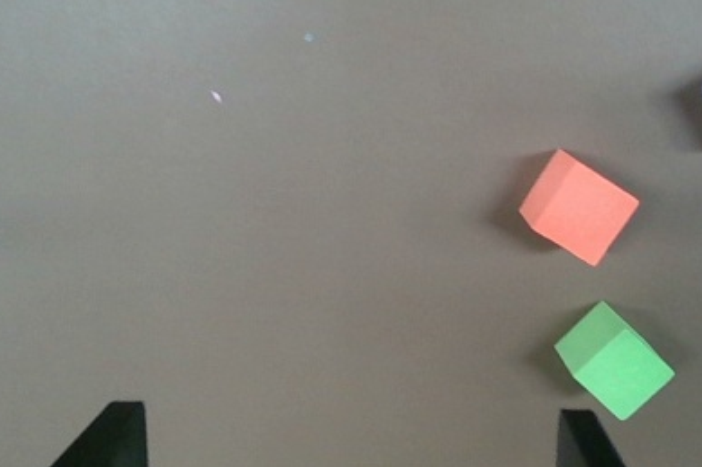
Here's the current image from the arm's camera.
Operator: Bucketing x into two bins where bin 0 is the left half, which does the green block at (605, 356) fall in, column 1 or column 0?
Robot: column 1
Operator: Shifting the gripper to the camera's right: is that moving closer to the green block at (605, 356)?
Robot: yes
